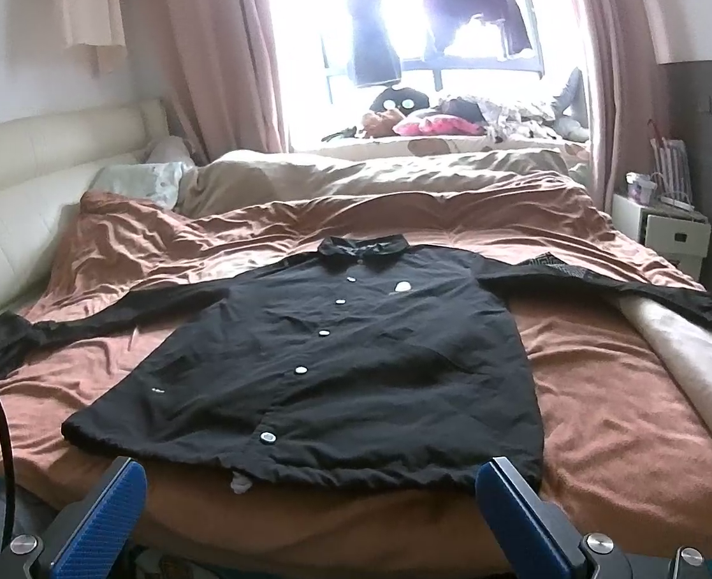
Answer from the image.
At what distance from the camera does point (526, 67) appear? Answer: Approximately 2189 millimeters.
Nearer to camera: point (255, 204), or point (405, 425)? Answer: Point (405, 425).
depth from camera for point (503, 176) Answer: Approximately 1165 millimeters.
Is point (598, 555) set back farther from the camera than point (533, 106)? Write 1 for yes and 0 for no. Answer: 0
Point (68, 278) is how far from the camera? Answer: Approximately 933 millimeters.
